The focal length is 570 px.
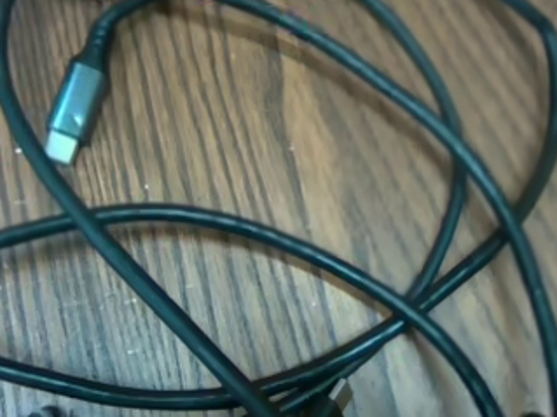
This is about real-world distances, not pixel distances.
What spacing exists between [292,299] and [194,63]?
3.04 inches

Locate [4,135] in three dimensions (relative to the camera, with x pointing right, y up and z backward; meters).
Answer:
(-0.076, 0.020, -0.162)

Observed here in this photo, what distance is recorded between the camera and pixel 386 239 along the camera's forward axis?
0.516 feet

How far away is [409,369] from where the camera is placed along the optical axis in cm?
14.5

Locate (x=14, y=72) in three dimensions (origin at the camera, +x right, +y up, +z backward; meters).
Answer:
(-0.076, 0.039, -0.169)

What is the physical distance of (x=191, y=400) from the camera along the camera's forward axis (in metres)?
0.135

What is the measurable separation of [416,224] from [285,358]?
0.053 meters

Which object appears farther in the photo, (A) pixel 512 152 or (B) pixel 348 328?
(A) pixel 512 152

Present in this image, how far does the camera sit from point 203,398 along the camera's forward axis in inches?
5.32

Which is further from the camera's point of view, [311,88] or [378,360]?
[311,88]

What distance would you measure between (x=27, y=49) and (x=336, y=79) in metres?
0.092

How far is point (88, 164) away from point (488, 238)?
0.114 m

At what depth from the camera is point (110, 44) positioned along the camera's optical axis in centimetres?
17.1

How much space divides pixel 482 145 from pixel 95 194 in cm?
11.3

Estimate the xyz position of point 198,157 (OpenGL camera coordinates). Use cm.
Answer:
(-2.3, 1.4, -16.3)

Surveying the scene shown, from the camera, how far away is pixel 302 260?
15.3 cm

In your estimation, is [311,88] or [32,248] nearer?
[32,248]

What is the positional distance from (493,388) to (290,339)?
55 millimetres

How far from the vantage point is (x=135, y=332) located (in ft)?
0.476

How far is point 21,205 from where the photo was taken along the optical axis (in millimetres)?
155

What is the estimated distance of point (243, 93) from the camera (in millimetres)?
171
